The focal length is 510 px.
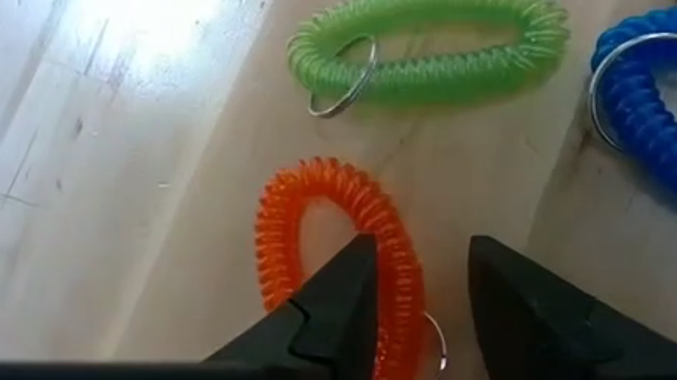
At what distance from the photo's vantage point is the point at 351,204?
0.386ft

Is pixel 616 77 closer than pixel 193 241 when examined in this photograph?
Yes

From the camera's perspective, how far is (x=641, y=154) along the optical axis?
9.3cm

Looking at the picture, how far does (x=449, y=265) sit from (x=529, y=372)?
3.9 centimetres

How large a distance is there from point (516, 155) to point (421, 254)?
30mm

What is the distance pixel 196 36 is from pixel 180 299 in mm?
78

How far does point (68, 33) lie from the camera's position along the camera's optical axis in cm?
18.4

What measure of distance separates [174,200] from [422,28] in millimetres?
84

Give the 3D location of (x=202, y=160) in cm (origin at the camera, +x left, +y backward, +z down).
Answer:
(3.8, -14.7, -0.9)

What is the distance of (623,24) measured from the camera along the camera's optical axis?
0.098 m

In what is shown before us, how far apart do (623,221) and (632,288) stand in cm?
1.3

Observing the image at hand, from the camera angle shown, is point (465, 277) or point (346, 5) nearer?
point (465, 277)

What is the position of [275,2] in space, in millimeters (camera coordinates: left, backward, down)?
(18, -146, -54)

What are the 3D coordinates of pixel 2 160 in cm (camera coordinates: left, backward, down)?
(11.7, -18.5, -1.1)

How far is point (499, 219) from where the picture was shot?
0.353 ft

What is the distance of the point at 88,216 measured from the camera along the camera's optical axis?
162 millimetres

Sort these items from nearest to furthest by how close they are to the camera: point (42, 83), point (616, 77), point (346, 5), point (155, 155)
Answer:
1. point (616, 77)
2. point (346, 5)
3. point (155, 155)
4. point (42, 83)

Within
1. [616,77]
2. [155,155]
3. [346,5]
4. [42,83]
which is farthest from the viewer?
[42,83]

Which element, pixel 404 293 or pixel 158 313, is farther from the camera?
pixel 158 313

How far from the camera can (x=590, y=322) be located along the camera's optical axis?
0.066m

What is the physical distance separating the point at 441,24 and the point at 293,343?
0.284ft

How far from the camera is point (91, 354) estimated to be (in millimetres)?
150

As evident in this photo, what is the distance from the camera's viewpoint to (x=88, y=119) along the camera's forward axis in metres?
0.170
